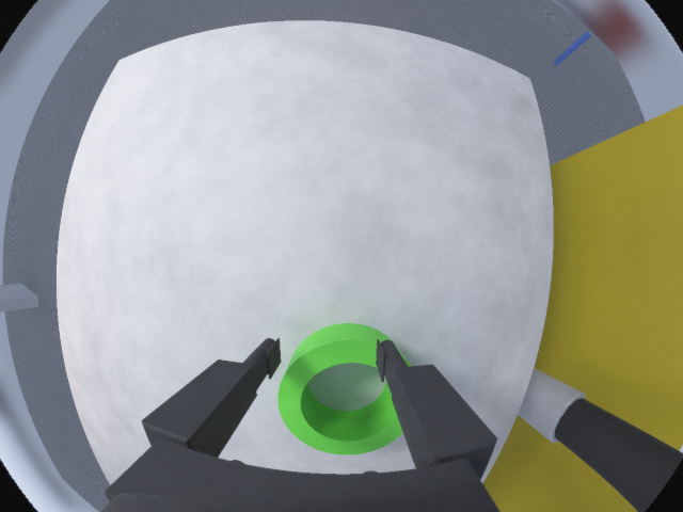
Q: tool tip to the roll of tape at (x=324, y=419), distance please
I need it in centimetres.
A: 8.3 cm
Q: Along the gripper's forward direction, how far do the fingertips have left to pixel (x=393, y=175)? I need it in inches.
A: 2.1 in
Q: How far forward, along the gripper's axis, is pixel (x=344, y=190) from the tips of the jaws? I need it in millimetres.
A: 51 mm
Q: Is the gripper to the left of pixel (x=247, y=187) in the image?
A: no
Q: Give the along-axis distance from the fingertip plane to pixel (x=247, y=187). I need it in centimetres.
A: 4.9 cm
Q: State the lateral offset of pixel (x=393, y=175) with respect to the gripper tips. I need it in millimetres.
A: 57 mm right
